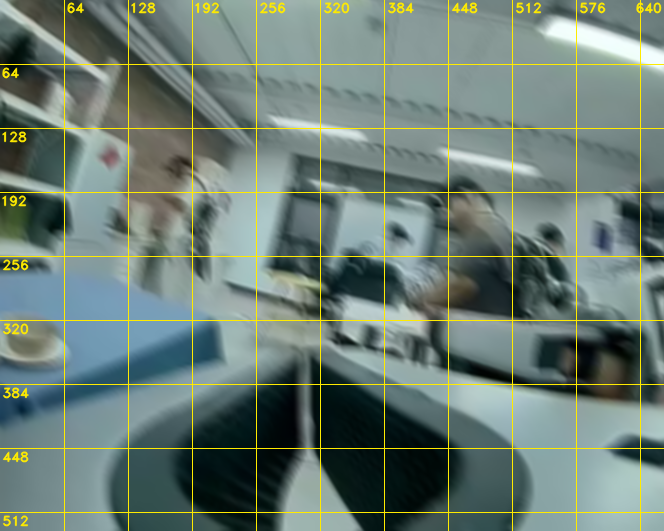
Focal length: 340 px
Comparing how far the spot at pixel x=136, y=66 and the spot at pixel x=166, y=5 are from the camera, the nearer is the spot at pixel x=166, y=5.
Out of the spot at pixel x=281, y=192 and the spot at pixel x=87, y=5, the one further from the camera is the spot at pixel x=281, y=192.
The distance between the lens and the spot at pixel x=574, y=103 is 8.6 ft.
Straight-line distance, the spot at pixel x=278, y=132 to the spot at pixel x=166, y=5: 10.1 ft.
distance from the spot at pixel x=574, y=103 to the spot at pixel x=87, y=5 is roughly 14.5 ft
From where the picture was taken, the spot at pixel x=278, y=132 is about 17.3 ft away.
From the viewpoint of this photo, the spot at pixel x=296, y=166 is 17.8 ft away.
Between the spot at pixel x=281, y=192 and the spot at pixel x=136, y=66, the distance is 10.1 ft.
